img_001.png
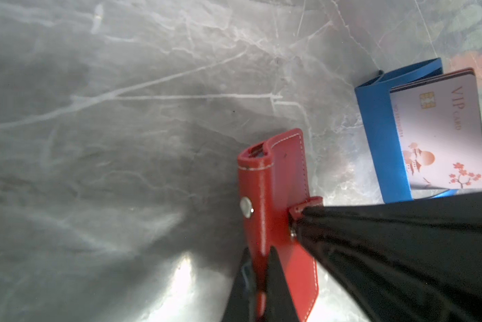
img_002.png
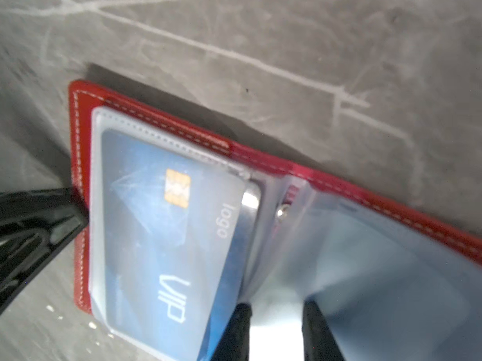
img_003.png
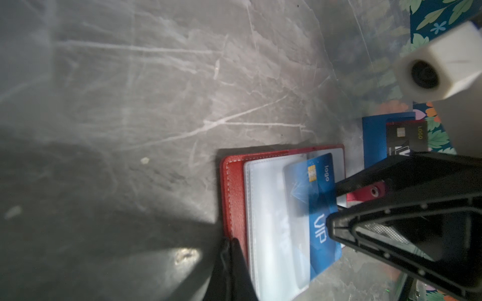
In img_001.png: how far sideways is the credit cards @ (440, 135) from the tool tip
0.132 m right
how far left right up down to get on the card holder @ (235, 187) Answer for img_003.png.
0.000 m left and 0.027 m up
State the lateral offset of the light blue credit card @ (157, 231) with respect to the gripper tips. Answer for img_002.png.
0.041 m left
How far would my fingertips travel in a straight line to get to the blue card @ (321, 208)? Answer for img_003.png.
0.084 m
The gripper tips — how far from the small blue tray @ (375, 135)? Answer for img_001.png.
0.136 m
